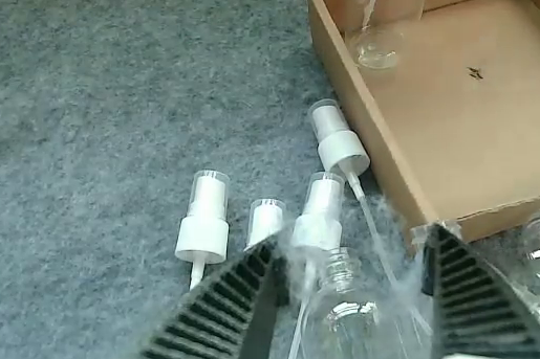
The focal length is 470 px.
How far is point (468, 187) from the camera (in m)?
0.239
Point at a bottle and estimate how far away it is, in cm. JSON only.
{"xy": [364, 348], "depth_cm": 20.4}
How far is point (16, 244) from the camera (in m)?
0.229
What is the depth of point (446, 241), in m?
0.123
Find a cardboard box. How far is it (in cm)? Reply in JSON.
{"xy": [477, 152], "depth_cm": 24.9}
